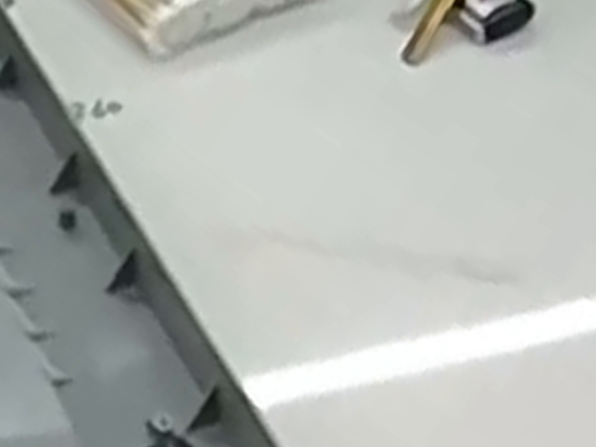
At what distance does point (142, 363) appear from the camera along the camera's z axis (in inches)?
20.70

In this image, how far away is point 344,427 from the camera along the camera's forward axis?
0.49 m

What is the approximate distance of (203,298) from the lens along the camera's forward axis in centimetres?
58.4

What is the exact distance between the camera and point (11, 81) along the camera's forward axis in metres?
0.64

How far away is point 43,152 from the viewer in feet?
2.04

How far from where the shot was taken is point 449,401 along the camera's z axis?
51.2 centimetres

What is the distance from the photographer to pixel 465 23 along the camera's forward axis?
0.68 meters

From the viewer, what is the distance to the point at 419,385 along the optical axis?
20.08 inches

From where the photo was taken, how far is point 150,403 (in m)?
0.51

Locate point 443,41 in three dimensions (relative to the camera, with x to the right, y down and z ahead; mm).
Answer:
(63, -79, 676)
